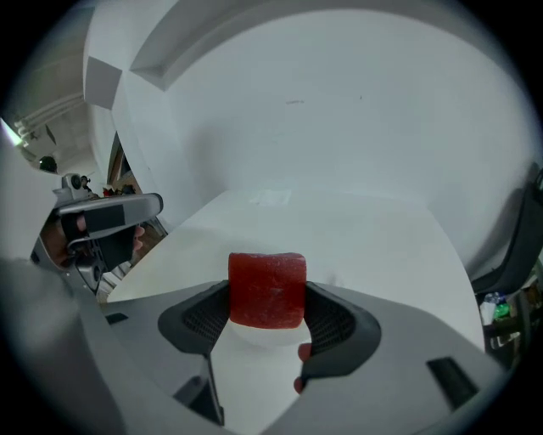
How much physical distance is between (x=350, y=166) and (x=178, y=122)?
2.370 feet

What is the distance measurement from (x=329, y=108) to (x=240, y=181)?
0.398 meters

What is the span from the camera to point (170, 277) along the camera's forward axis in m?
0.225

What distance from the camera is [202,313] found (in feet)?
0.212

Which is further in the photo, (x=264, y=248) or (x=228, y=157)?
(x=228, y=157)

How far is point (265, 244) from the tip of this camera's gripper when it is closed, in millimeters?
163

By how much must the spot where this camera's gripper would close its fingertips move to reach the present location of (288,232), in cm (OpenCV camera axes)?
(4.8, -2.0, 17.9)

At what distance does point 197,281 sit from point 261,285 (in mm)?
193

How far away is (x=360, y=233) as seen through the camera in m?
0.243

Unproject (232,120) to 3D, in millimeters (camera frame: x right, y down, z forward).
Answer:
(-131, -329, 362)

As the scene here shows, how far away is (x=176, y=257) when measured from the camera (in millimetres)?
271

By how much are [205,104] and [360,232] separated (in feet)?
2.067

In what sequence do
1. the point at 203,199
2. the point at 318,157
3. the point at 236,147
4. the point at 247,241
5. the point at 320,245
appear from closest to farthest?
the point at 320,245, the point at 247,241, the point at 318,157, the point at 236,147, the point at 203,199

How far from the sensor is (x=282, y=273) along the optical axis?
9.8cm

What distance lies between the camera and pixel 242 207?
410 millimetres

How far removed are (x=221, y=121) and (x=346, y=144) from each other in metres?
0.413

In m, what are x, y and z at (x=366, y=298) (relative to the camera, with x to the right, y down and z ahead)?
(0.060, 0.051, 0.061)

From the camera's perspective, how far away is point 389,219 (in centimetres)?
25.2

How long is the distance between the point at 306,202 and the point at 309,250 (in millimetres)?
171

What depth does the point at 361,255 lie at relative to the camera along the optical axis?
0.203 m

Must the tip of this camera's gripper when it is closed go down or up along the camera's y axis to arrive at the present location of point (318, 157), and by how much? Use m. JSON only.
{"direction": "up", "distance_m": 0.229}

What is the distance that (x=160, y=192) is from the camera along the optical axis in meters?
0.487

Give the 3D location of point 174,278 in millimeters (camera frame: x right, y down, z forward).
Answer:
(-209, 131, 224)

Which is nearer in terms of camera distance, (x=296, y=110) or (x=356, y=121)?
(x=356, y=121)

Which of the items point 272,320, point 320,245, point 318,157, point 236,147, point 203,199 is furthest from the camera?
point 203,199

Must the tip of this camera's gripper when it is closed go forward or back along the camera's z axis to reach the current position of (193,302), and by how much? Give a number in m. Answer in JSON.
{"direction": "back", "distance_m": 0.044}

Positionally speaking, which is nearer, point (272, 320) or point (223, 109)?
point (272, 320)
